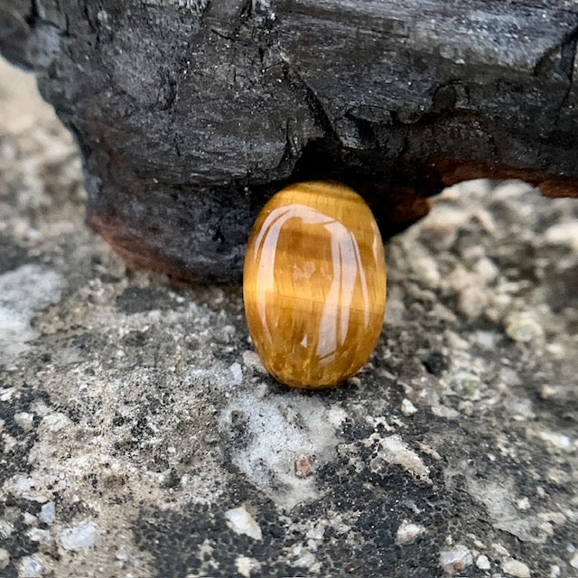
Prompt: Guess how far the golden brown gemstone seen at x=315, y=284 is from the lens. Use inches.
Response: 3.7 inches

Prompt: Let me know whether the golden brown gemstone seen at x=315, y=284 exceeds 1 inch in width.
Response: nope

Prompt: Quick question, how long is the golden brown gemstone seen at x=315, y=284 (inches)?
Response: 0.7 inches

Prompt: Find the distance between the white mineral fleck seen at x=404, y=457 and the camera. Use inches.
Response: 3.7 inches

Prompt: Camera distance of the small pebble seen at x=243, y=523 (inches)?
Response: 3.5 inches

